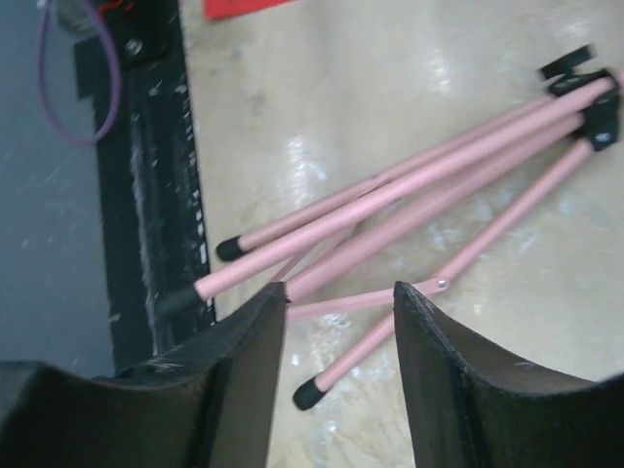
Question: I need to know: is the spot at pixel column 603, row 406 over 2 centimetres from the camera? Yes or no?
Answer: yes

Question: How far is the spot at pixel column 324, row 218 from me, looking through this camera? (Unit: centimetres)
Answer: 26.0 centimetres

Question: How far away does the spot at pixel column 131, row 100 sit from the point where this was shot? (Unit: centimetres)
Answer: 45.0 centimetres

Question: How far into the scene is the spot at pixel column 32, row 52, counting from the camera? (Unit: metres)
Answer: 0.500 metres

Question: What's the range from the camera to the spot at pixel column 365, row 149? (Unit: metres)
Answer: 0.370 metres

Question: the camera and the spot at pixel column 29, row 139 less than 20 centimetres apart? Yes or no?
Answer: no

